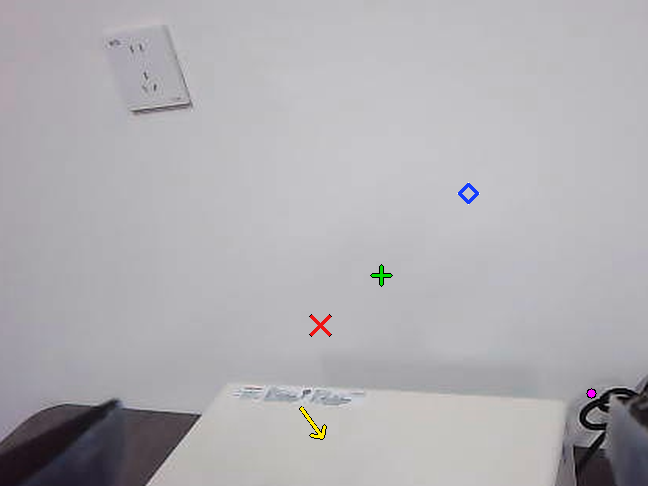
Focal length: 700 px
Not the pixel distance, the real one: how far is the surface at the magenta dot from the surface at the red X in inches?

About 13.2 inches.

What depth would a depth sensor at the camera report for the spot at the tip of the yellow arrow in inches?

About 24.9 inches.

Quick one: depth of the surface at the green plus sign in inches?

About 32.1 inches.

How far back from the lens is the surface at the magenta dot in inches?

About 30.5 inches.

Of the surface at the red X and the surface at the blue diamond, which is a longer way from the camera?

The surface at the red X.

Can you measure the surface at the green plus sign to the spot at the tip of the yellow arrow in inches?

About 9.4 inches.

